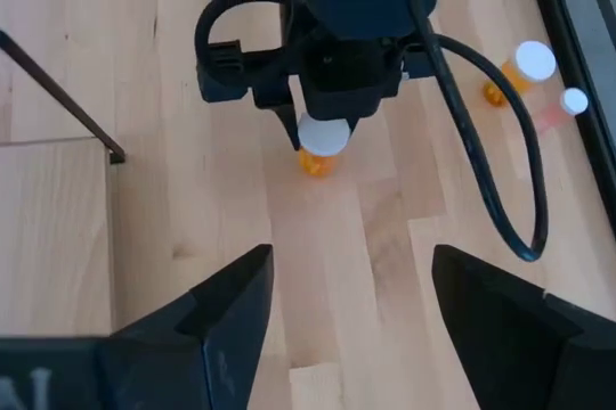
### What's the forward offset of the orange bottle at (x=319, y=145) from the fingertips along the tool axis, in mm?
222 mm

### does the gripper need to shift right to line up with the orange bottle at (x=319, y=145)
no

